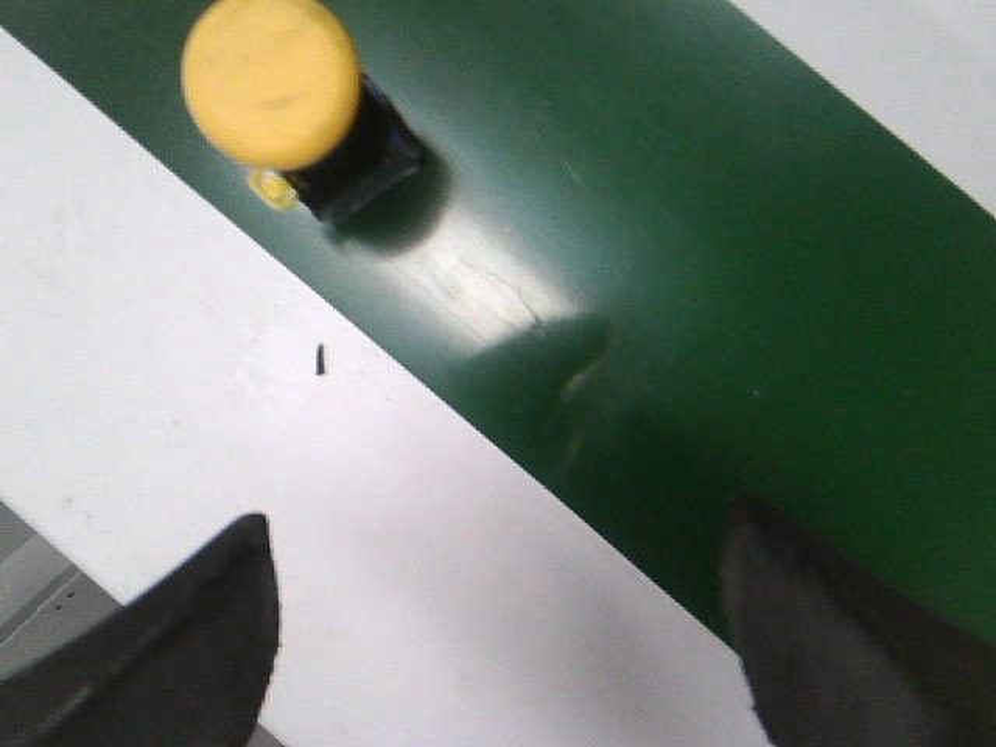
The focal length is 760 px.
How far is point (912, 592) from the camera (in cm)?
23.0
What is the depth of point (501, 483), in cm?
30.7
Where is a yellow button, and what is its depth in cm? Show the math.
Position in the image: (271, 66)
Opposite edges: (182, 85), (361, 85)
Size in the image = 361 - 182 = 179 px
Actual size ~ 3.1 cm
Depth = focal length * actual size / size in the image = 760 * 3.1 / 179 = 13.2 cm
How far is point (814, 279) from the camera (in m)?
0.228
